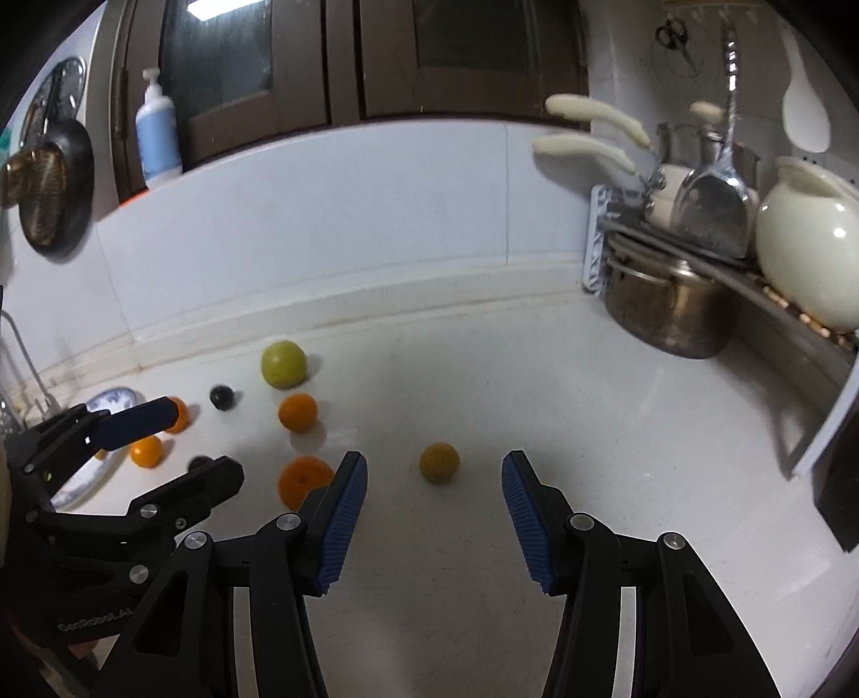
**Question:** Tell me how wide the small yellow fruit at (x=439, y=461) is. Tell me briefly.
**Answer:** Close to 2.5 cm.

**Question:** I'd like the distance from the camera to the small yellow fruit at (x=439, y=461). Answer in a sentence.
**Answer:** I'd estimate 21.0 cm.

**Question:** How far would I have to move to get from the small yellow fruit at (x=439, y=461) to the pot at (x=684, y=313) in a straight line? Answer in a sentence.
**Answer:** That's roughly 30.8 cm.

